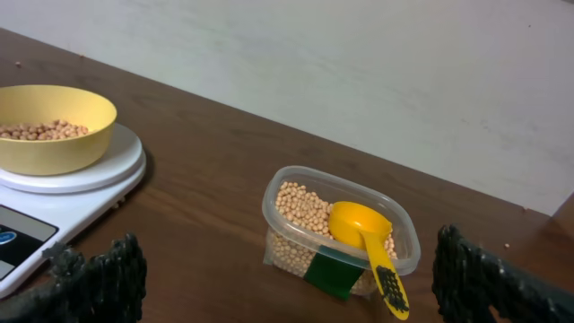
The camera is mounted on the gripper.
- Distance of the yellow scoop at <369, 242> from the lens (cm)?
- I'd say 26.5cm.
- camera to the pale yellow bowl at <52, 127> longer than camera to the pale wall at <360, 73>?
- no
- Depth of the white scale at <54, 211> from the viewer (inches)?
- I'd estimate 10.2in.
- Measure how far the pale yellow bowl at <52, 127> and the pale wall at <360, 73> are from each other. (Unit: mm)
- Roughly 494mm.
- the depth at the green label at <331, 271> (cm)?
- Around 27.4cm.
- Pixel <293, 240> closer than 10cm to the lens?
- no
